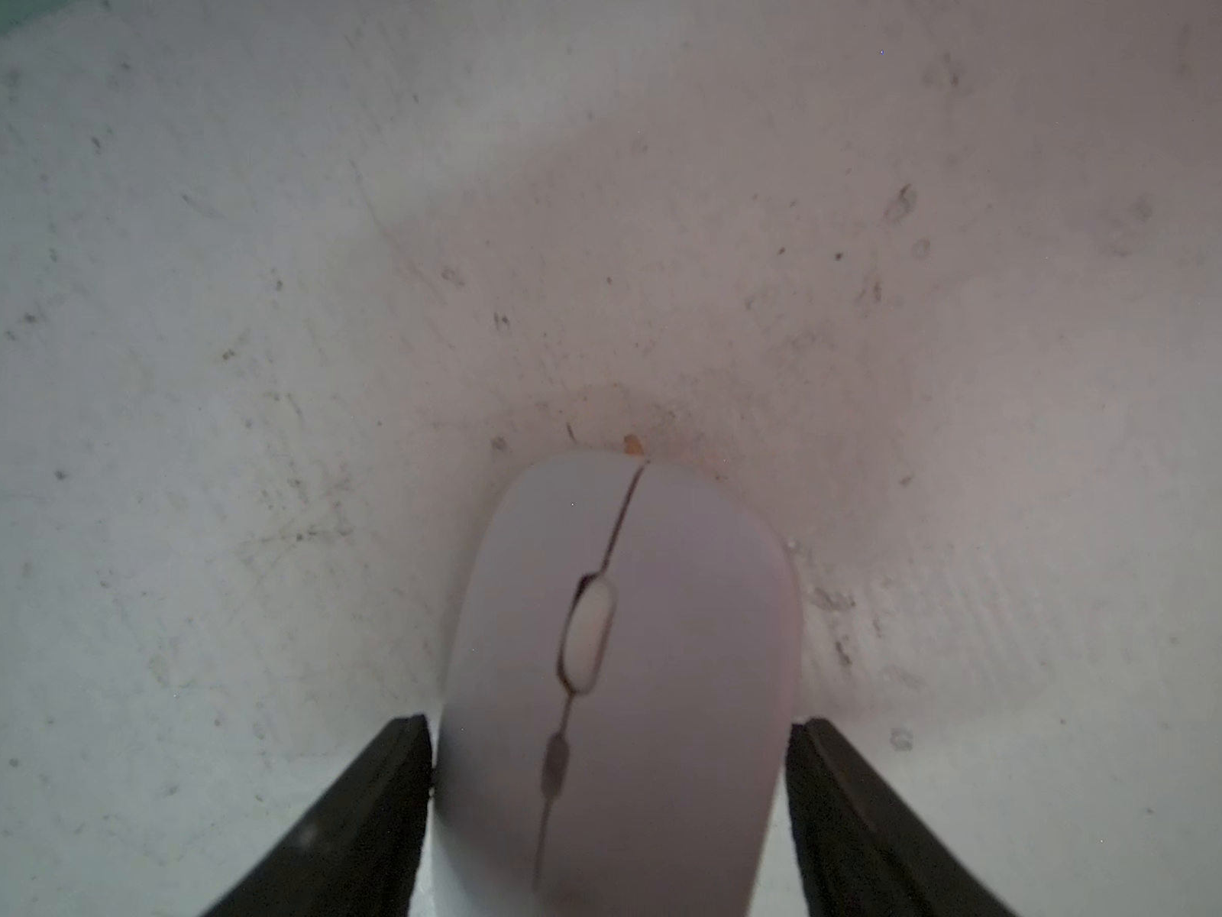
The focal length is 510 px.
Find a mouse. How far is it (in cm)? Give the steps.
Pixel: (544, 823)
Opposite edges: (446, 673), (790, 720)
Size in pixels = √((790 - 446)² + (720 - 673)²) = 347 px
True size ≈ 5.6 cm
Depth = focal length · true size / size in pixels = 510 · 5.6 / 347 = 8.2 cm
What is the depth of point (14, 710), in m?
0.115
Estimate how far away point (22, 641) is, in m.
0.112
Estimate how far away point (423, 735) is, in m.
0.091
